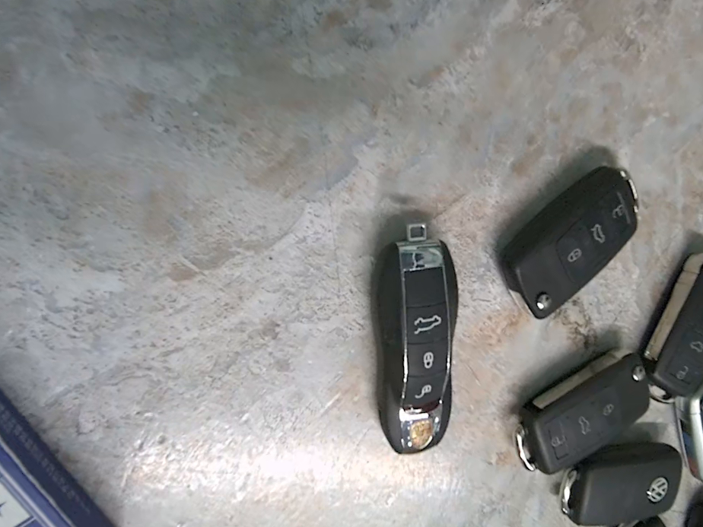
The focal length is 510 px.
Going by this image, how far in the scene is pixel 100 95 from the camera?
0.156m

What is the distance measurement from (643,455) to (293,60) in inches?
8.69

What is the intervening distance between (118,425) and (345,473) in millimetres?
82

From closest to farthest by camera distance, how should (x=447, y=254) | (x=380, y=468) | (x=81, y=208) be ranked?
(x=81, y=208)
(x=447, y=254)
(x=380, y=468)

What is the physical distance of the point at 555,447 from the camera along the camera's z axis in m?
0.209

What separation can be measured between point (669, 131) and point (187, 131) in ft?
0.653

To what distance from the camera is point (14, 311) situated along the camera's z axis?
0.160m

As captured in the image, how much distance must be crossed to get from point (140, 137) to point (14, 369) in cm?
7.4

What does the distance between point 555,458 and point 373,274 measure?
11.0 cm

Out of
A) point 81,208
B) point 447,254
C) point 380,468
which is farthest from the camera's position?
point 380,468

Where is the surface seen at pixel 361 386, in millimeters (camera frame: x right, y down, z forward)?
(4, 44, 196)

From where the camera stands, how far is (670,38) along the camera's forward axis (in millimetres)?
206

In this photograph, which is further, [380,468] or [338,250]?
[380,468]

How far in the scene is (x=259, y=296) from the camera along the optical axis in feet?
0.586

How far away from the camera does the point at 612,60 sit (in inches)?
7.88

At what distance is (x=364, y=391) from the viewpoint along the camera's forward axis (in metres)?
0.196

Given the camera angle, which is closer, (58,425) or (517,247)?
(58,425)

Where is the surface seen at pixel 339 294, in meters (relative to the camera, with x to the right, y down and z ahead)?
(-0.003, 0.011, 0.186)

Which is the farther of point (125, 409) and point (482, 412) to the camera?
point (482, 412)

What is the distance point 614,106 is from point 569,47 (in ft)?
0.105

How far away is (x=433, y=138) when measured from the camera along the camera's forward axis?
0.185 meters

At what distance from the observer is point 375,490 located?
0.205 m

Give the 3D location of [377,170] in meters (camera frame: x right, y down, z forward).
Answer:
(0.010, -0.031, 0.182)
